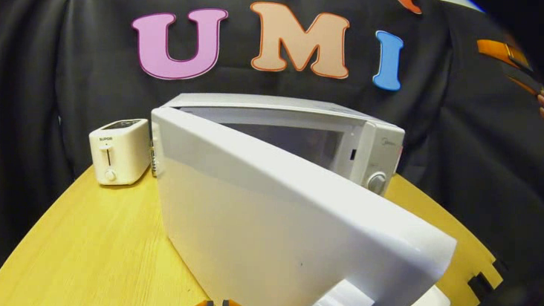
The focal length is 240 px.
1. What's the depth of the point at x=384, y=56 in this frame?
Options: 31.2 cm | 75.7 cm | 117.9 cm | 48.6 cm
75.7 cm
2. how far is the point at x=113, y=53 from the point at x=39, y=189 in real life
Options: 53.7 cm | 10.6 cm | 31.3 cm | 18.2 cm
53.7 cm
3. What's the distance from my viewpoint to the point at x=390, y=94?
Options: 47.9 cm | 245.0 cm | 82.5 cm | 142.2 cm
82.5 cm
